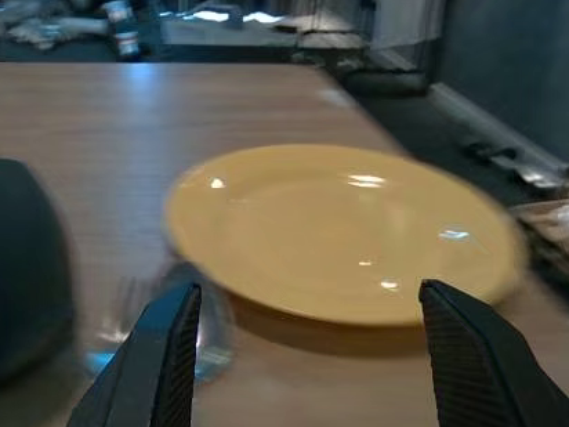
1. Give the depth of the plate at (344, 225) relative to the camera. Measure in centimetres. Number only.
34.8
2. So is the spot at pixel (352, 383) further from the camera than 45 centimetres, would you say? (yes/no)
No
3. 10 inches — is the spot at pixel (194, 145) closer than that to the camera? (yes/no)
No
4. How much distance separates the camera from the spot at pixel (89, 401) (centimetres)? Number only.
7.5
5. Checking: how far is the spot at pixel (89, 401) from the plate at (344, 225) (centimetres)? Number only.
28.1
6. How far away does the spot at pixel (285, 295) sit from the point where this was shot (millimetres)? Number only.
274
